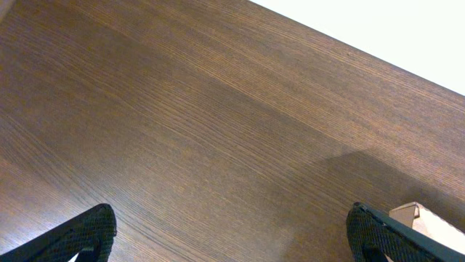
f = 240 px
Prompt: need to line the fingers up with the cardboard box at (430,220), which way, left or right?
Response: Right

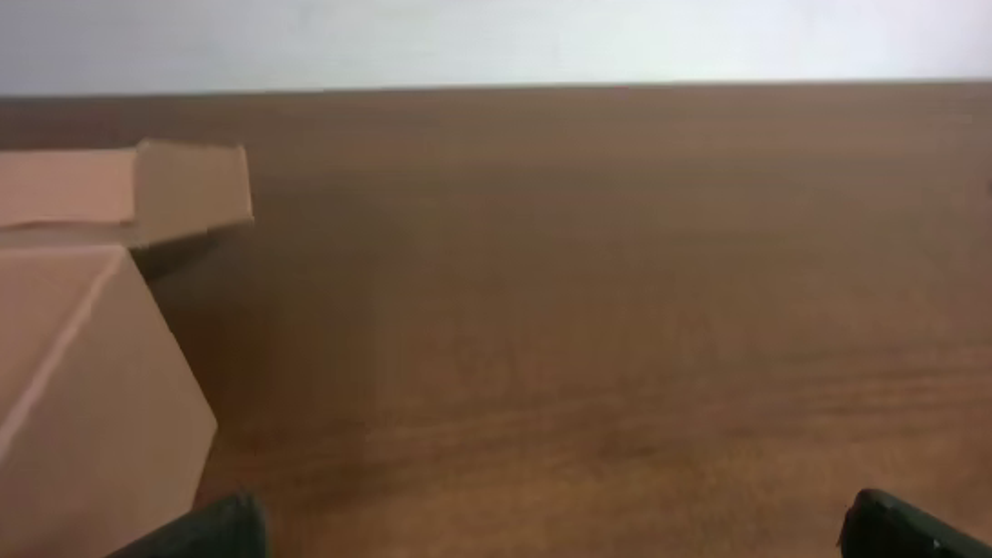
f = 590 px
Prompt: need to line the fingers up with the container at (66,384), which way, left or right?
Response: Left

